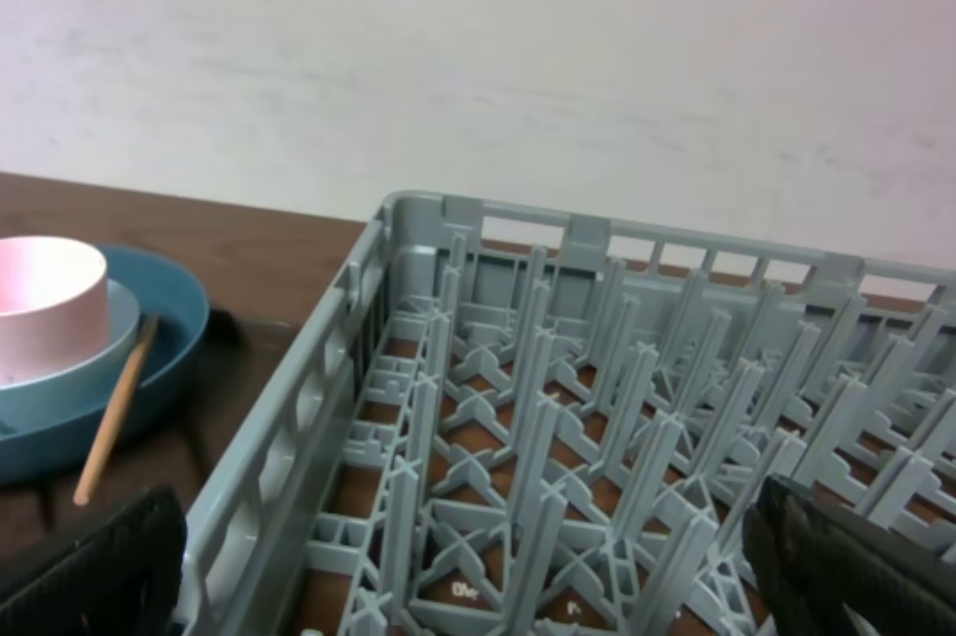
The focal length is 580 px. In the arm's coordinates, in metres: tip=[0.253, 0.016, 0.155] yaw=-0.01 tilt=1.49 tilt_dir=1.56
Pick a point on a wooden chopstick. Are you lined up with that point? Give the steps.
Wooden chopstick: pixel (128, 381)
Spot straight below the gripper: below the image
Gap right in the image ≈ -0.152 m
Gap up in the image ≈ 0.156 m
Image right, in the arm's axes = (cos(yaw), sin(yaw)) = (cos(-0.01), sin(-0.01)) = (1.000, -0.010)
Image up, in the arm's axes = (-sin(yaw), cos(yaw)) = (0.010, 1.000)
Move = gap right × image right + gap up × image up = -0.152 × (1.000, -0.010) + 0.156 × (0.010, 1.000) = (-0.150, 0.158) m
New position = tip + move = (0.253, 0.016) + (-0.150, 0.158) = (0.103, 0.174) m
Distance to move = √((-0.150)² + 0.158²) = 0.218 m
Lined up (within 0.02 m)? 0.218 ≥ 0.02, so no
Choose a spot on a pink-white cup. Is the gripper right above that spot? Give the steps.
Pink-white cup: pixel (13, 292)
Spot straight below the gripper: below the image
Gap right in the image ≈ -0.227 m
Gap up in the image ≈ 0.197 m
Image right, in the arm's axes = (cos(yaw), sin(yaw)) = (cos(-0.01), sin(-0.01)) = (1.000, -0.010)
Image up, in the arm's axes = (-sin(yaw), cos(yaw)) = (0.010, 1.000)
Move = gap right × image right + gap up × image up = -0.227 × (1.000, -0.010) + 0.197 × (0.010, 1.000) = (-0.225, 0.199) m
New position = tip + move = (0.253, 0.016) + (-0.225, 0.199) = (0.028, 0.215) m
Distance to move = √((-0.225)² + 0.199²) = 0.300 m
Lined up (within 0.02 m)? 0.300 ≥ 0.02, so no
